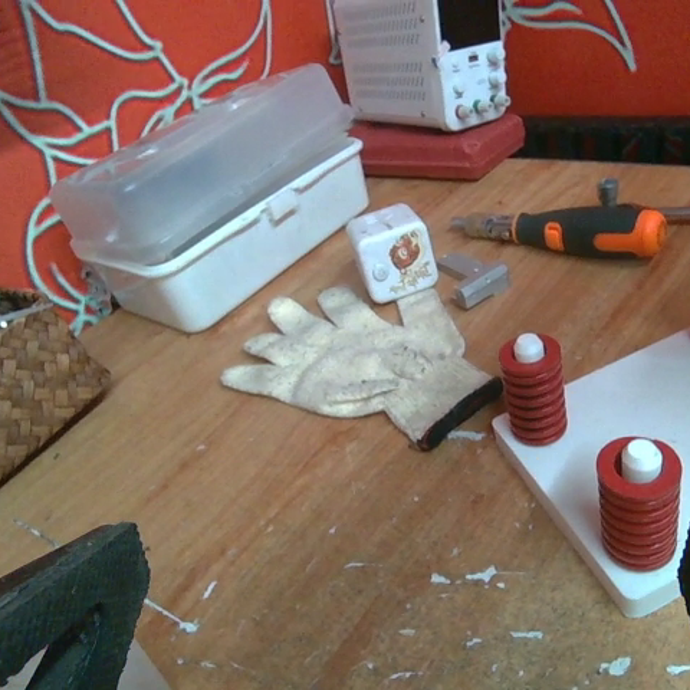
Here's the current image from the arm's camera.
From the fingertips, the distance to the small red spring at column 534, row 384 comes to 18.0 centimeters.
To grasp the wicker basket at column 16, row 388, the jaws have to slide left.
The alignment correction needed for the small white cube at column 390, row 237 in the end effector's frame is 1.8 centimeters to the left and 3.3 centimeters down.
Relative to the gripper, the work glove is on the left.
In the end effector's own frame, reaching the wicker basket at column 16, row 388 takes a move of 26.7 centimeters to the left, 11.2 centimeters down and 25.1 centimeters forward.
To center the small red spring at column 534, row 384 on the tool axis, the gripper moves 5.7 centimeters to the right and 5.6 centimeters down.
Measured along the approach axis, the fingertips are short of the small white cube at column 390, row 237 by 34.6 centimeters.
